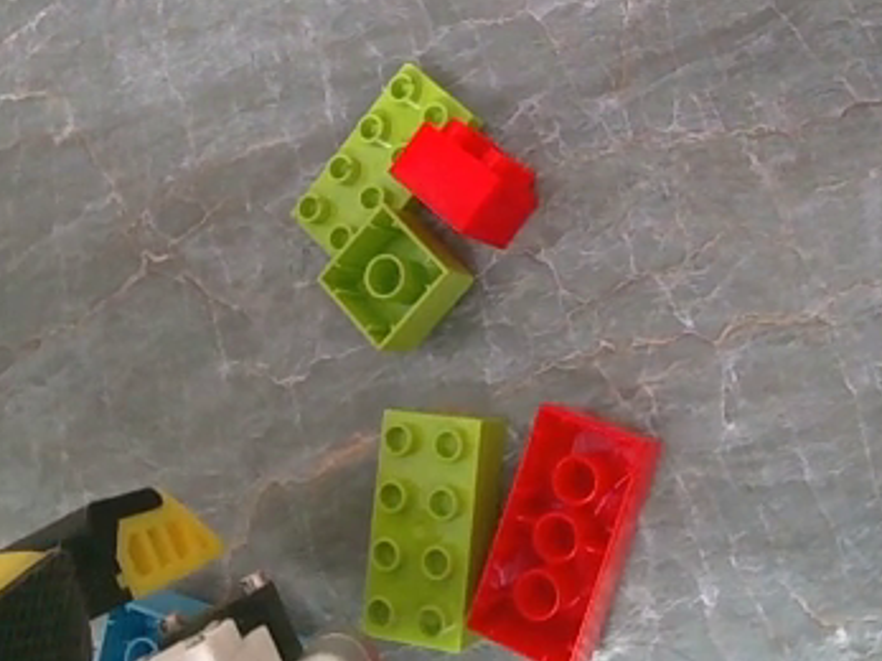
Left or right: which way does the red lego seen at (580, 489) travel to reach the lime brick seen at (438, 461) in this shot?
Left.
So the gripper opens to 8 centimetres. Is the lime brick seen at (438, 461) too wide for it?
No.
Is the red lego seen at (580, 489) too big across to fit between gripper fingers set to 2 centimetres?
Yes.
